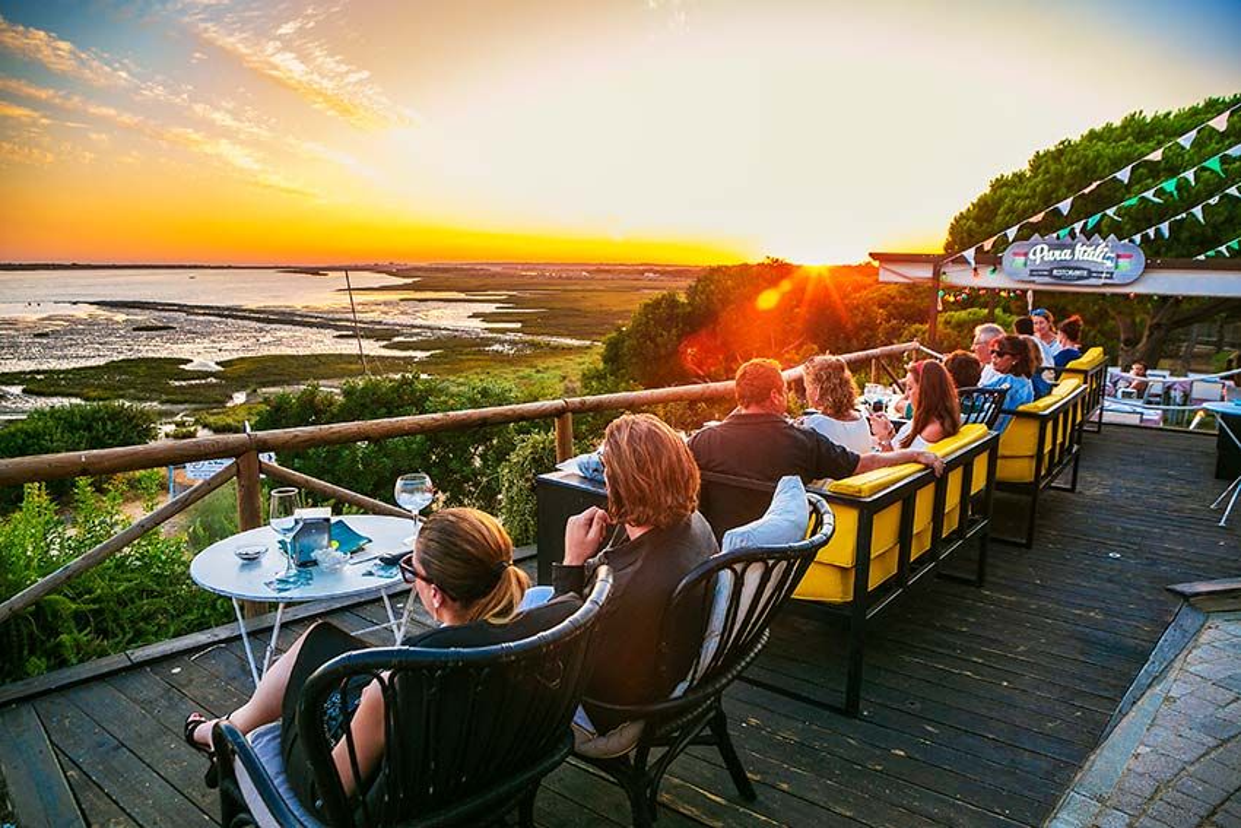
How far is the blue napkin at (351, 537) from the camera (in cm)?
249.2
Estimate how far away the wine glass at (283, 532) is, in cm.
230.3
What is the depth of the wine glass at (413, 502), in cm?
252.5
